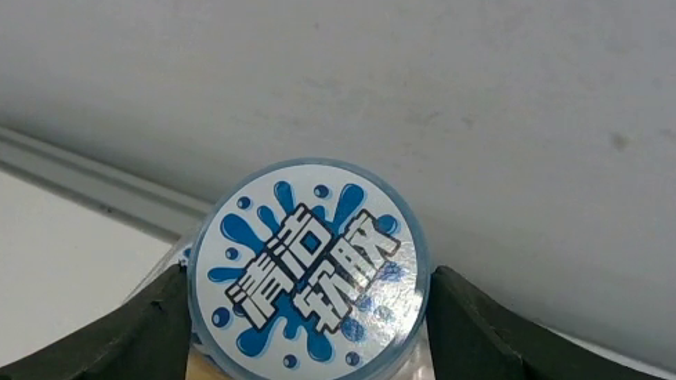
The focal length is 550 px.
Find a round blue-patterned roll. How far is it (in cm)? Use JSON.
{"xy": [310, 260], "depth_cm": 13.8}
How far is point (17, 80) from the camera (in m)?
0.57
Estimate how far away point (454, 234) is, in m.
0.38
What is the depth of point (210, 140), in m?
0.46
